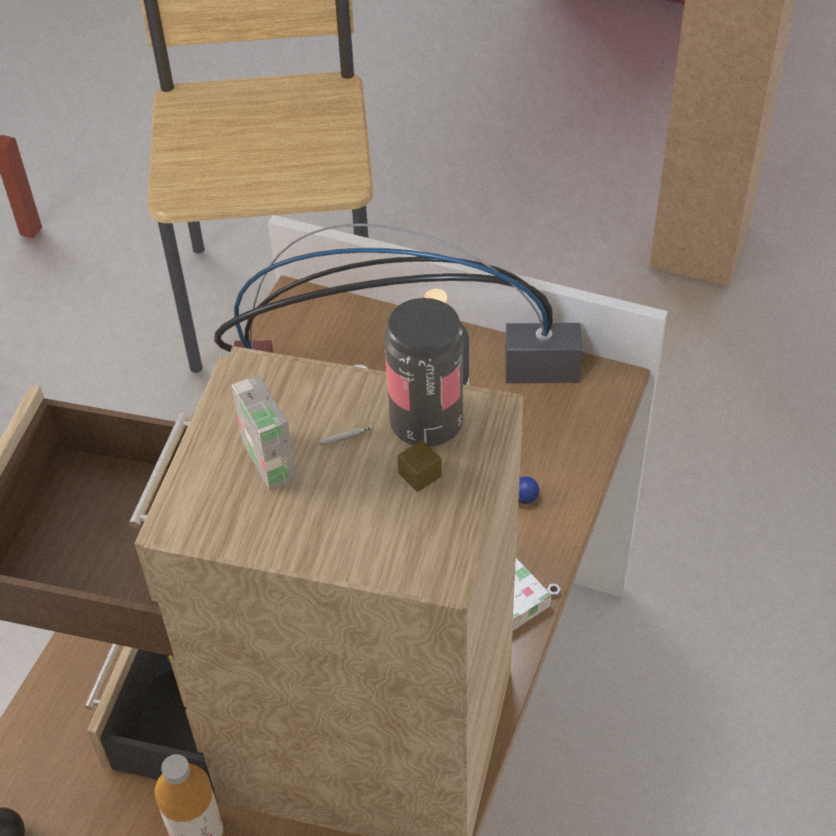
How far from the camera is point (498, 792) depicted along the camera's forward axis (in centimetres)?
243.6

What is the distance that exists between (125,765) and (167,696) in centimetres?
11.4

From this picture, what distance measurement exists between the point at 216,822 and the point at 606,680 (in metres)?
1.065

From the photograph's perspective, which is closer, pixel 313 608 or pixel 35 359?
pixel 313 608

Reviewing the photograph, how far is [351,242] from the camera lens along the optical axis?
88.42 inches

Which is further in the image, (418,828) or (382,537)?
(418,828)

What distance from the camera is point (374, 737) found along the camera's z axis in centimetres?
151.9

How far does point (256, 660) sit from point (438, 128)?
2383 mm

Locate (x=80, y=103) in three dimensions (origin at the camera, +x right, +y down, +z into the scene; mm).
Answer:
(-882, -823, 3719)

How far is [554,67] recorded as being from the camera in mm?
3768

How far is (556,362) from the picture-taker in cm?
215.3

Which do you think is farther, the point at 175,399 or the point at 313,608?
the point at 175,399

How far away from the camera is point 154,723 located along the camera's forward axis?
1.820 m

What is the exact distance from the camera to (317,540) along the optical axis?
1341 millimetres

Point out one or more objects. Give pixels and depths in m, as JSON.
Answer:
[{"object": "plug", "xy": [344, 435], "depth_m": 1.415}, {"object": "box", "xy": [264, 431], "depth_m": 1.315}]

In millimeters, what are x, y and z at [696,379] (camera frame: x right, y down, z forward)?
(595, -81, 3037)

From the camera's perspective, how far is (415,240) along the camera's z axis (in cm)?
334.4

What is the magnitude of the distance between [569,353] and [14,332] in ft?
5.060
